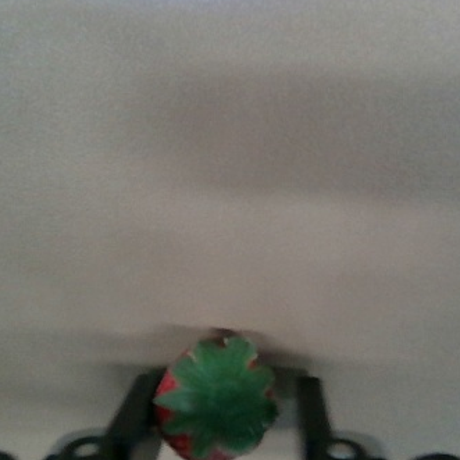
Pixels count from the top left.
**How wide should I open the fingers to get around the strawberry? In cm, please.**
3.0 centimeters

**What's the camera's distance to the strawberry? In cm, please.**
13.2 centimeters

